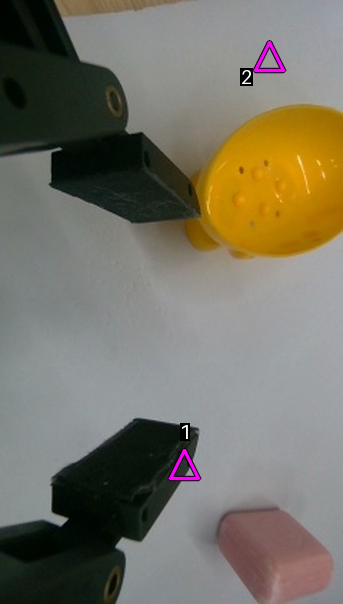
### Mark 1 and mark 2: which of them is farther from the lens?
mark 2

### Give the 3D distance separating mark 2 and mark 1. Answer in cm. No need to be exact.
25 centimeters

